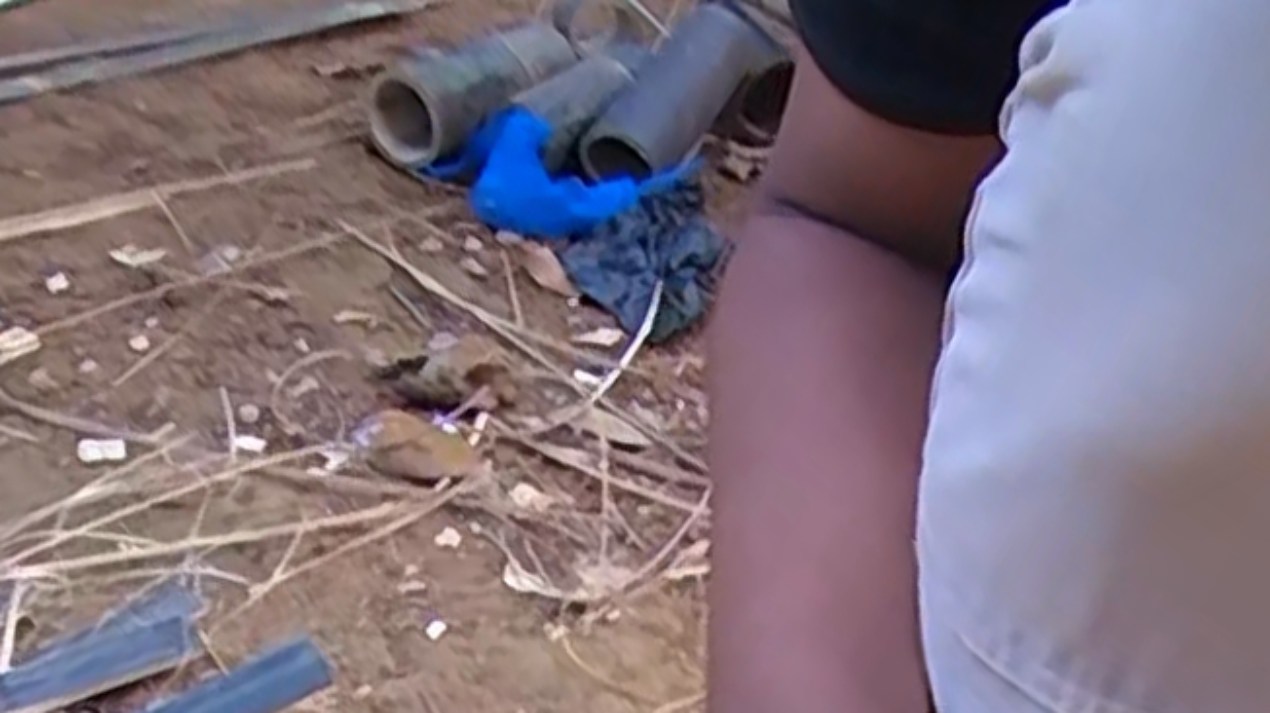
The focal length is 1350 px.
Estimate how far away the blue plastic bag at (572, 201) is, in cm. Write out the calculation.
Edges: (424, 172), (702, 161)
True span ≈ 26.0 cm
Span in pixels = √((702 - 424)² + (172 - 161)²) = 278 px
Distance from the camera = focal length · true span / span in pixels = 1350 · 26.0 / 278 = 126.3 cm
